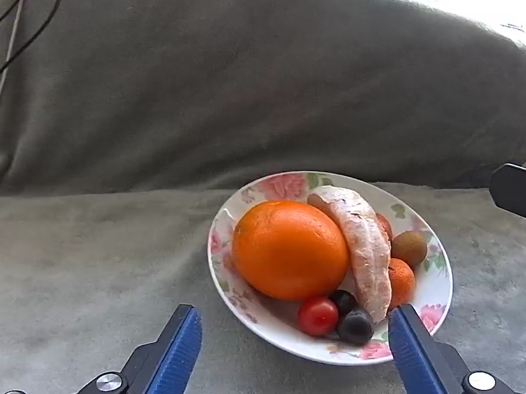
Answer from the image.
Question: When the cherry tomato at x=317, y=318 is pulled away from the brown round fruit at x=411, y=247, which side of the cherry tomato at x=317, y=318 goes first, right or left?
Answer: Left.

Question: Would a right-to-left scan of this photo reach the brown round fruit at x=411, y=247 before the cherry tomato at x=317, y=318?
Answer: Yes.

